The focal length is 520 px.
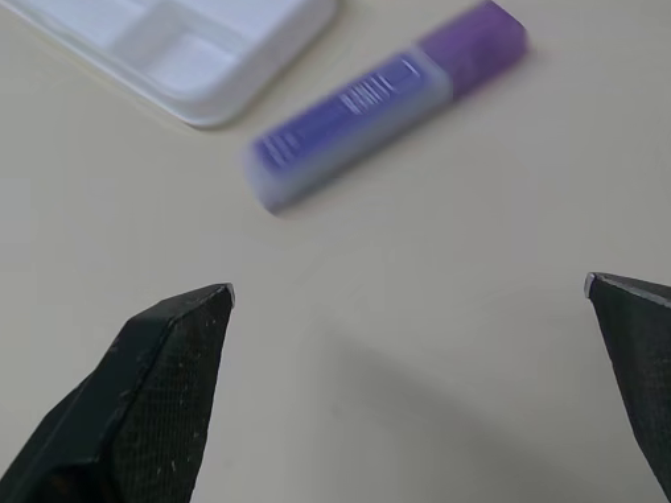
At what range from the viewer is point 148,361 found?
6.8 centimetres

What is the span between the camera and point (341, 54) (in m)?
0.21

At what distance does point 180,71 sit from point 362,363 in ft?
0.51

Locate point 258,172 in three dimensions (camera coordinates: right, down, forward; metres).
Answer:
(-0.026, -0.028, 0.183)

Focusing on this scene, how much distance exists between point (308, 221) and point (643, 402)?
0.12 m

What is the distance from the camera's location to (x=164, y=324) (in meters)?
0.08

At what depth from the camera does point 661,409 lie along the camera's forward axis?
2.99 inches

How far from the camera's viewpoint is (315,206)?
183mm

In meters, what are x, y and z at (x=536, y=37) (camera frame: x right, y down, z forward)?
(0.077, -0.082, 0.194)

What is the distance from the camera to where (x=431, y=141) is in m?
0.18

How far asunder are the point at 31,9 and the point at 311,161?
0.19 m

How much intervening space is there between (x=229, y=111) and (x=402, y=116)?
7.3 centimetres

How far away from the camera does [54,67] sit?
248mm

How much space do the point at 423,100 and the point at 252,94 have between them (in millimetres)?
72

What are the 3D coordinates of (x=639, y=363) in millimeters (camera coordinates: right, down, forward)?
(49, 18, 82)

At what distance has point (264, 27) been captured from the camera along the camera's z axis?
22.6 centimetres

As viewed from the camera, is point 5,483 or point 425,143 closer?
point 5,483

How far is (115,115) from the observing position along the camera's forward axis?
226mm

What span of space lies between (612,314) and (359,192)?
0.10 metres
